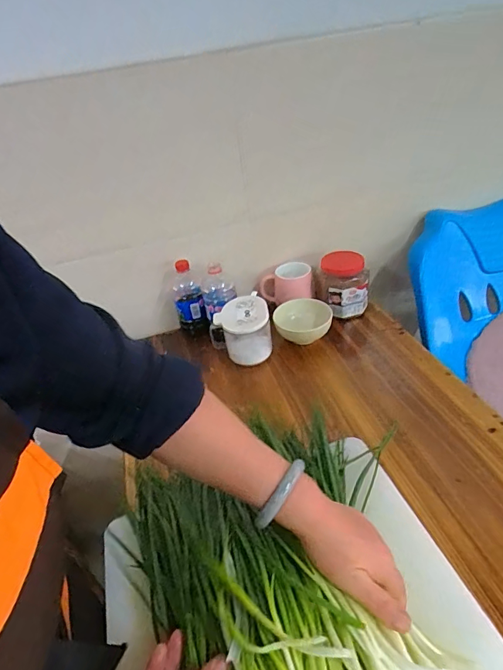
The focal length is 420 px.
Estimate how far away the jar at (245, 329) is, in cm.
81.5
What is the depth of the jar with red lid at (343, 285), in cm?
89.4
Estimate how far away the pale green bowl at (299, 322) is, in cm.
85.4
